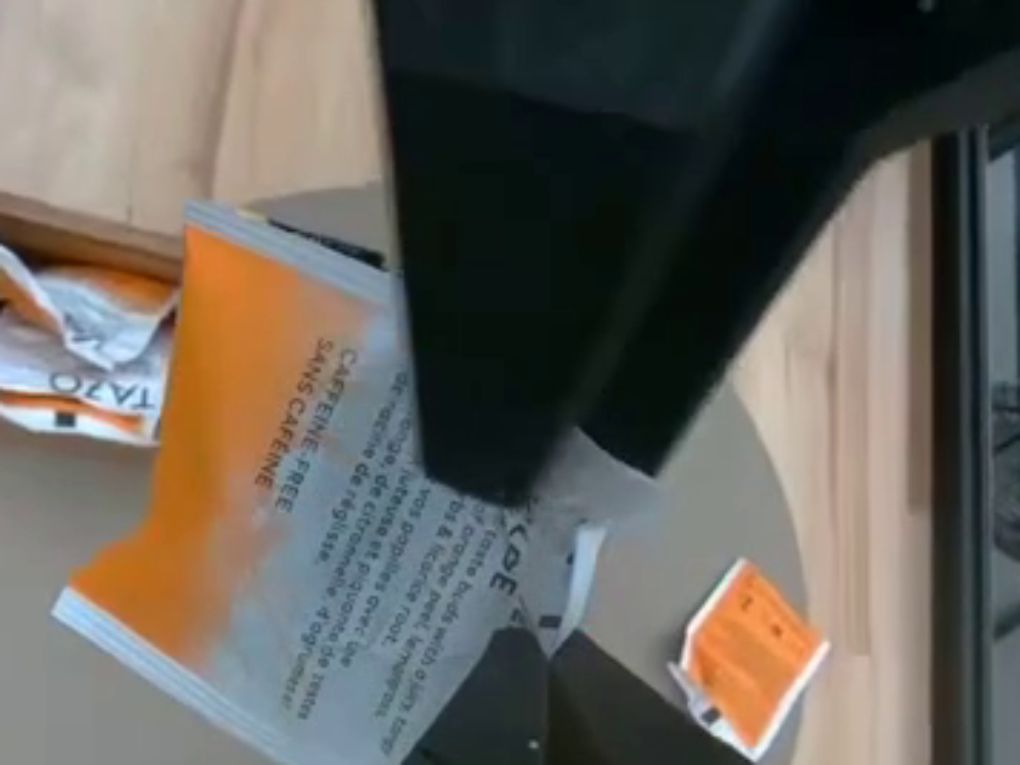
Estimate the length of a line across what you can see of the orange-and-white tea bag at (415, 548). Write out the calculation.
Actual size: about 5.4 cm
Edges: (161, 457), (565, 603)
Apparent size = sqrt((565 - 161)^2 + (603 - 457)^2) = 430 px
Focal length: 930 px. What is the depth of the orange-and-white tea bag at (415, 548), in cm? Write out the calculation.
Distance from the camera = focal length * actual size / apparent size = 930 * 5.4 / 430 = 11.7 cm
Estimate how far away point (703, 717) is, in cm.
42.4
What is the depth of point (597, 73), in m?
0.071
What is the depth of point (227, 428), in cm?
11.5
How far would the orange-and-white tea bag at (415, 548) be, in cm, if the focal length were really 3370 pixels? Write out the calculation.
Distance from the camera = focal length * actual size / apparent size = 3370 * 5.4 / 430 = 42.3 cm
